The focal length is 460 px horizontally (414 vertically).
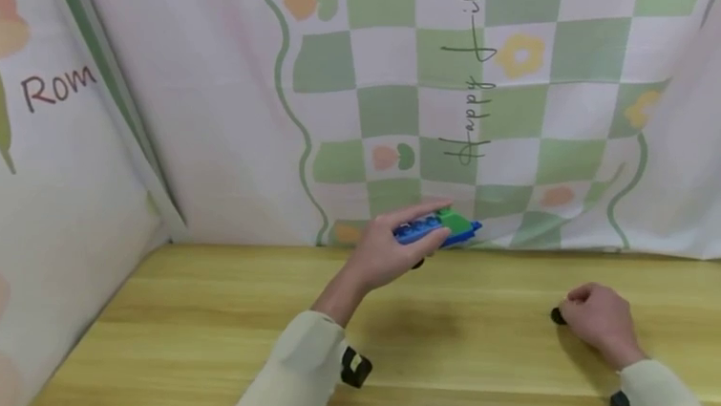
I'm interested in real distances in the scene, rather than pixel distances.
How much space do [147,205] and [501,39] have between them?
637 millimetres

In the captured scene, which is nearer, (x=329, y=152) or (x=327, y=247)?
(x=329, y=152)

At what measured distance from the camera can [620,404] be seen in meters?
0.496

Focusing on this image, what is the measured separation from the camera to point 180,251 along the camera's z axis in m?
0.862

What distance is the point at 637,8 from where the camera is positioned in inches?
18.55

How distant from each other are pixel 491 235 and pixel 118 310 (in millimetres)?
601

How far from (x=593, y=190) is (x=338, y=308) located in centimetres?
44.3

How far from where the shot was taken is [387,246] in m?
0.494

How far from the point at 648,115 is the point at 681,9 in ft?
0.498

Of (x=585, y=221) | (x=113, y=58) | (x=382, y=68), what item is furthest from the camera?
(x=585, y=221)

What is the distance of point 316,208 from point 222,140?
19.3cm

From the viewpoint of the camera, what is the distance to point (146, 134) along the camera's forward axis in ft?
2.321

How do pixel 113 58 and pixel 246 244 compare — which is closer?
pixel 113 58

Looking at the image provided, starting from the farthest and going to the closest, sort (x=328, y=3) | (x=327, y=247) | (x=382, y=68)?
(x=327, y=247) → (x=382, y=68) → (x=328, y=3)

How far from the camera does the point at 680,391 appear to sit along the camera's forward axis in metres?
0.457

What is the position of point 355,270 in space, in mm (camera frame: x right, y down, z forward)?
(-5, 77, 491)

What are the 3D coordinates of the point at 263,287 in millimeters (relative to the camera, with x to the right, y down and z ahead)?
(-153, 147, 762)

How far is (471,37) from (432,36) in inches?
1.81

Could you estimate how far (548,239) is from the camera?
2.443 feet

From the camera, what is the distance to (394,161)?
2.240 feet

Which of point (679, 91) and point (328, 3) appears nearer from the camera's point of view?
point (328, 3)

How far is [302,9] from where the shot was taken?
51.3 centimetres

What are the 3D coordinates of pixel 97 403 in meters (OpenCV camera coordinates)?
(-0.331, 0.278, 0.636)
